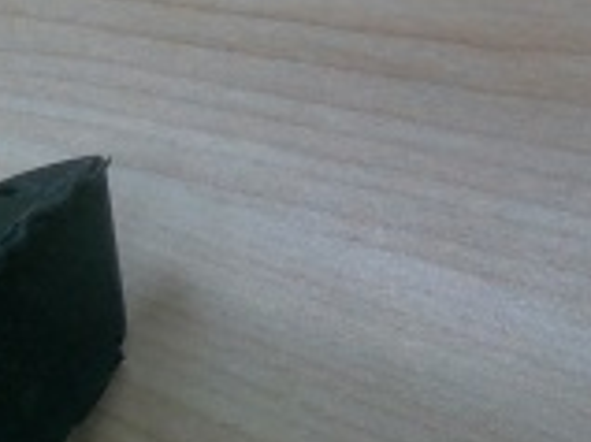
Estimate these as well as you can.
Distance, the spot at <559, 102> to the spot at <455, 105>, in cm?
1.4cm.
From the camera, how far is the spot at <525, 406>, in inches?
3.6in.
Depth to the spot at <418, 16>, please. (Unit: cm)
11.3cm.
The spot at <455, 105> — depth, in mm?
107mm.
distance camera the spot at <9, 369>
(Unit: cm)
7.3cm.
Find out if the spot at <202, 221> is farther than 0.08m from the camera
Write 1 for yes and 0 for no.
1
